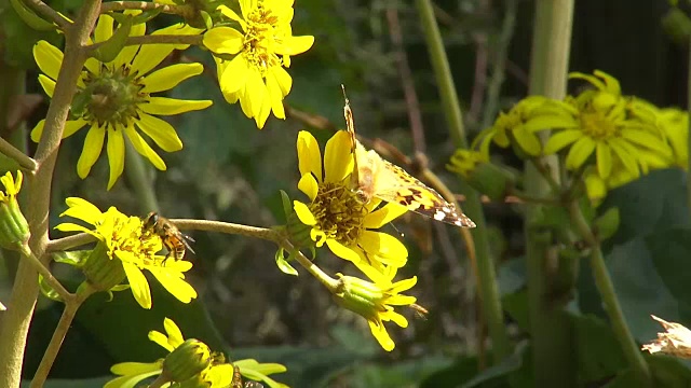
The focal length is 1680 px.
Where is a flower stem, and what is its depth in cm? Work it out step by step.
Pixel: (228, 229)
Opposite edges: (171, 221), (280, 235)
Size in the image = √((280 - 171)² + (235 - 221)²) = 110 px
Real size ≈ 2.5 cm
Distance from the camera = focal length · real size / size in the image = 1680 · 2.5 / 110 = 38.2 cm
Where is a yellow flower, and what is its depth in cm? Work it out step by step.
Pixel: (122, 97)
Opposite edges: (31, 134), (202, 67)
Size in the image = √((202 - 31)² + (134 - 67)²) = 184 px
Real size ≈ 4.5 cm
Distance from the camera = focal length · real size / size in the image = 1680 · 4.5 / 184 = 41.1 cm
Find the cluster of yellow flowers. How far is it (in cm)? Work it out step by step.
Pixel: (591, 135)
Opposite edges: (461, 150), (688, 135)
Size in the image = √((688 - 461)² + (150 - 135)²) = 227 px
Real size ≈ 7.4 cm
Distance from the camera = focal length · real size / size in the image = 1680 · 7.4 / 227 = 54.8 cm
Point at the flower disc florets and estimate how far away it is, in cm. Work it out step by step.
Pixel: (111, 96)
Opposite edges: (73, 112), (144, 86)
Size in the image = √((144 - 73)² + (112 - 86)²) = 76 px
Real size ≈ 1.8 cm
Distance from the camera = focal length · real size / size in the image = 1680 · 1.8 / 76 = 39.8 cm
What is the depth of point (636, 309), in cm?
59.0
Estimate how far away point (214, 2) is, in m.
0.393
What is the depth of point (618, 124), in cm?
54.9
